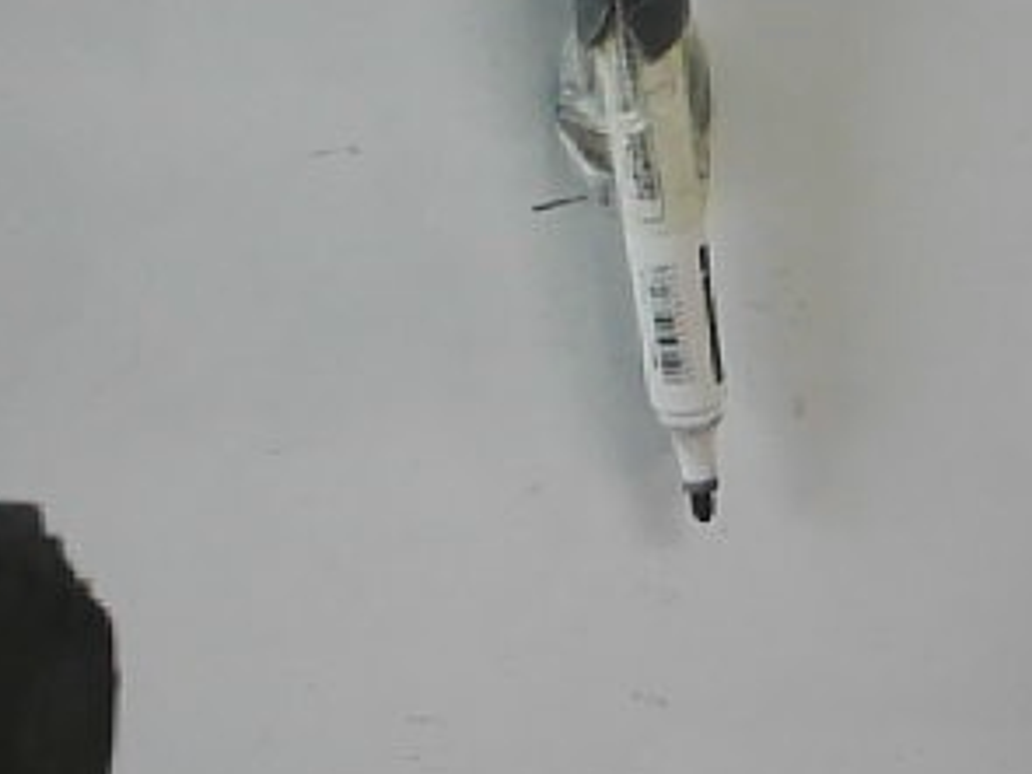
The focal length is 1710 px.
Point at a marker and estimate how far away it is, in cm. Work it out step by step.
Position in the image: (631, 75)
Opposite edges: (584, 168), (707, 162)
Size in the image = √((707 - 584)² + (168 - 162)²) = 123 px
True size ≈ 2.3 cm
Depth = focal length × true size / size in the image = 1710 × 2.3 / 123 = 32.0 cm
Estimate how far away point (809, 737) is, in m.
0.370
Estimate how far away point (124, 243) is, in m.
0.334
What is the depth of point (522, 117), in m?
0.334
